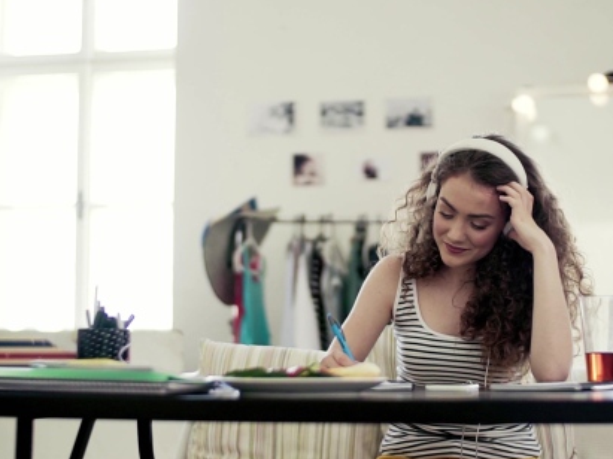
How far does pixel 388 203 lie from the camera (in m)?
4.41

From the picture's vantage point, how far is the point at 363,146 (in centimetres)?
445

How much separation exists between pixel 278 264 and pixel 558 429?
2448 millimetres

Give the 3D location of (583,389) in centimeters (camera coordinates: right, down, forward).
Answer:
(37, 21, 131)

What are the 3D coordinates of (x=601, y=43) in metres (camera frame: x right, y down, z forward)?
(1.30, -0.82, 4.31)

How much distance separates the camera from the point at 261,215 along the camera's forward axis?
14.6 ft

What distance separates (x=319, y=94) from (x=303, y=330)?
3.59 ft

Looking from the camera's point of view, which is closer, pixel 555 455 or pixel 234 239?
pixel 555 455

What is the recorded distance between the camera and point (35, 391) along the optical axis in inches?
47.0

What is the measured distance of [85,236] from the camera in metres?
5.01

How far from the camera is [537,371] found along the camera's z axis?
1714mm

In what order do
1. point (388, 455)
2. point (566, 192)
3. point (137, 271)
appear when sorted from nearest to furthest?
point (388, 455), point (566, 192), point (137, 271)

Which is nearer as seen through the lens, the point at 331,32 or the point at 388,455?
the point at 388,455

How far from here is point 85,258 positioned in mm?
4992

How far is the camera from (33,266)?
5096mm

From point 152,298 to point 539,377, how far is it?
137 inches

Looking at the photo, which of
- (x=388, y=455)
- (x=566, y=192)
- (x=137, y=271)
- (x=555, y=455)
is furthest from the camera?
(x=137, y=271)

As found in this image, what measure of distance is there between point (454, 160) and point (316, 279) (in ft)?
8.05

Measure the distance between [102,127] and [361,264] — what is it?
1668 millimetres

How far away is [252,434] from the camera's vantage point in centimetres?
226

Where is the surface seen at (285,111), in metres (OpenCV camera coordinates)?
(-0.10, -0.54, 4.53)

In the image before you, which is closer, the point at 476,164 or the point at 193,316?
the point at 476,164

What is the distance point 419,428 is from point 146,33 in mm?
3736
